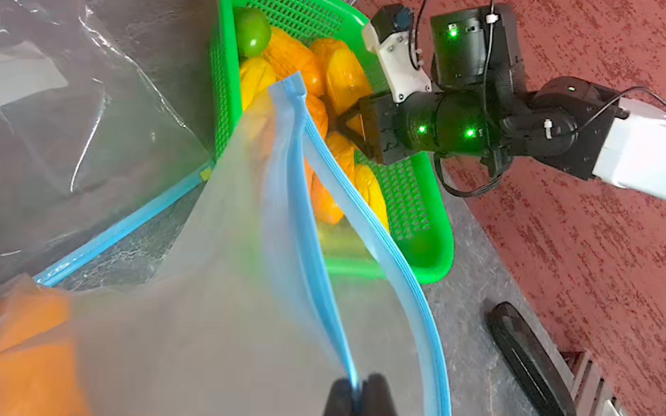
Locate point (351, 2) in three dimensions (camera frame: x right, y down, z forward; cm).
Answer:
(3.7, -37.9, 89.5)

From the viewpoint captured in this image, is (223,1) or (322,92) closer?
(223,1)

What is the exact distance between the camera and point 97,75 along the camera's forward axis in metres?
0.459

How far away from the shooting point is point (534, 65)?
0.727m

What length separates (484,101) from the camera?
15.57 inches

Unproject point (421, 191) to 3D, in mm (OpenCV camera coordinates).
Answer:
(106, -21, 566)

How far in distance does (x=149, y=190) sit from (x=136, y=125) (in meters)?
0.067

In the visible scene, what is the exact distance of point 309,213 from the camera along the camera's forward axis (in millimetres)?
109

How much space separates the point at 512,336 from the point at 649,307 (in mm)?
255

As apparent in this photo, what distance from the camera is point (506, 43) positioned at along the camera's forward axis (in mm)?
375

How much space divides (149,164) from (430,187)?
0.996ft

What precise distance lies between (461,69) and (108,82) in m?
0.334

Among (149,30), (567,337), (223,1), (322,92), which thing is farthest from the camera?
(567,337)

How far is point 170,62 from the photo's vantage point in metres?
0.522

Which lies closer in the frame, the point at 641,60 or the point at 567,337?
the point at 641,60

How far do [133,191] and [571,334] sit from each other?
714 mm

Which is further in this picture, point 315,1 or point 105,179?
point 315,1

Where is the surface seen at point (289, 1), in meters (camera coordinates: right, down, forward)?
(-0.056, -0.251, 0.591)

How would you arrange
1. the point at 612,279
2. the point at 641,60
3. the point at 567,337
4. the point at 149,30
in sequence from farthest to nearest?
1. the point at 567,337
2. the point at 612,279
3. the point at 641,60
4. the point at 149,30

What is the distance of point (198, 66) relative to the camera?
546mm

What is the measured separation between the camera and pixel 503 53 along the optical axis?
379mm

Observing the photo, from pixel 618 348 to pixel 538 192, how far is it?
25.4 cm

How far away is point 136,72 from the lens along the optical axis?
1.603 feet
